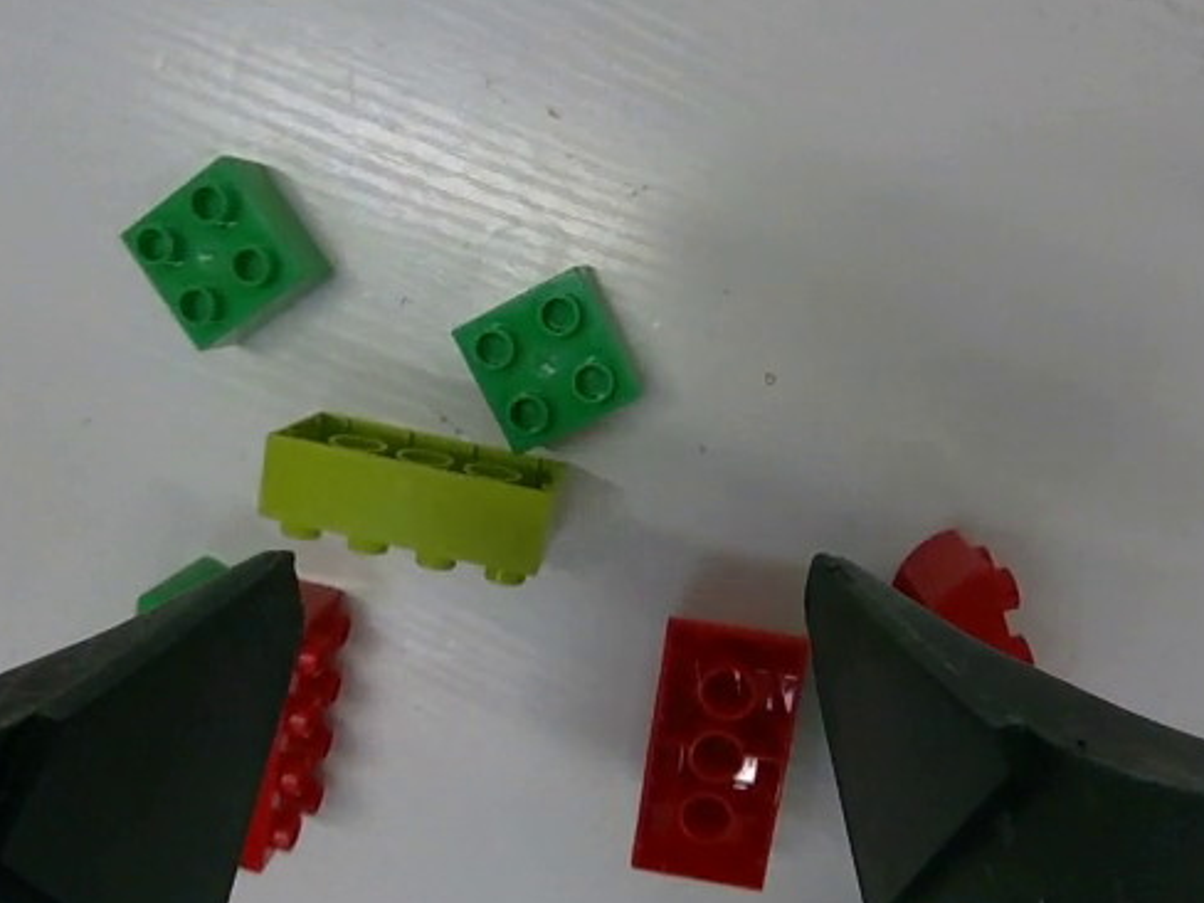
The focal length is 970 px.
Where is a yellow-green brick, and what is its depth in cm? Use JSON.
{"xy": [415, 494], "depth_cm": 20.7}
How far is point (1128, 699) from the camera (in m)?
0.230
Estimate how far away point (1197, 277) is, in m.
0.211
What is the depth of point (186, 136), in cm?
22.8
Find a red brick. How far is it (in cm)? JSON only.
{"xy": [721, 751], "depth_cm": 22.3}
